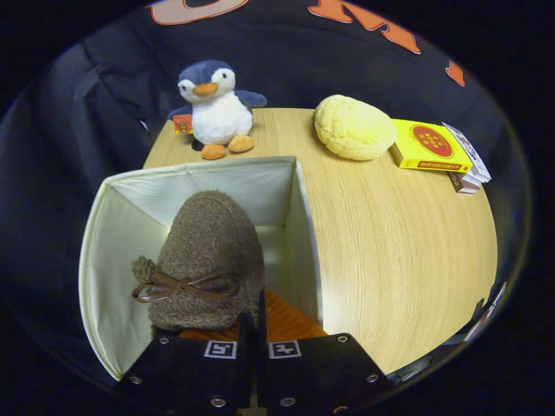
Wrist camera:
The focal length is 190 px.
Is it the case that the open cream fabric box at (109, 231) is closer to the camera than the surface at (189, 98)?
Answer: yes
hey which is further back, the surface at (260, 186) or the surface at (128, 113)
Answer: surface at (128, 113)
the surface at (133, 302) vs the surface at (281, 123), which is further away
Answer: surface at (281, 123)
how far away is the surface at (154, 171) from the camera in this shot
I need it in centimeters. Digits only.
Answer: 13.7
